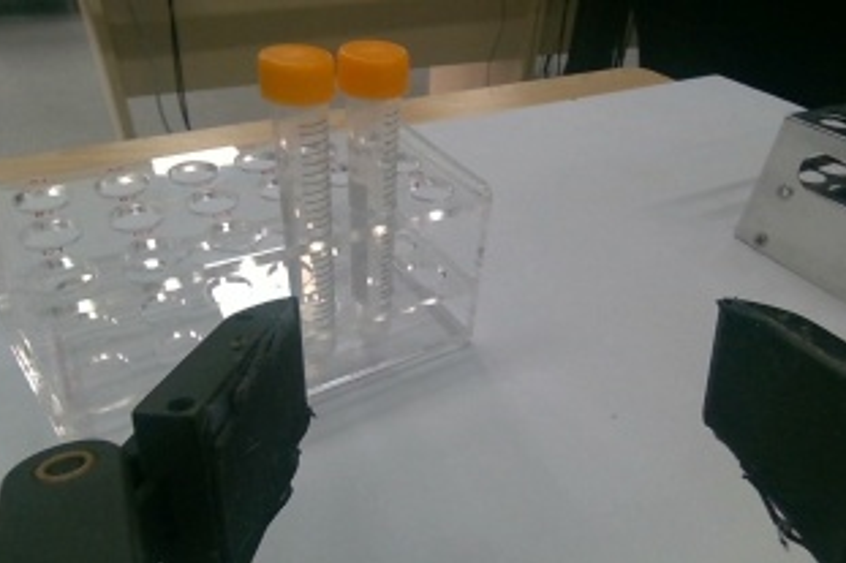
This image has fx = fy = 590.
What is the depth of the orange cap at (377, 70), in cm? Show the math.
True size ≈ 1.9 cm
Edges: (338, 70), (406, 70)
Size in the image = 406 - 338 = 68 px
Distance from the camera = focal length × true size / size in the image = 590 × 1.9 / 68 = 16.5 cm
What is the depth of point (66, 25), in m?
2.870
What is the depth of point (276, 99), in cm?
16.1
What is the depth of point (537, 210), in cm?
35.6
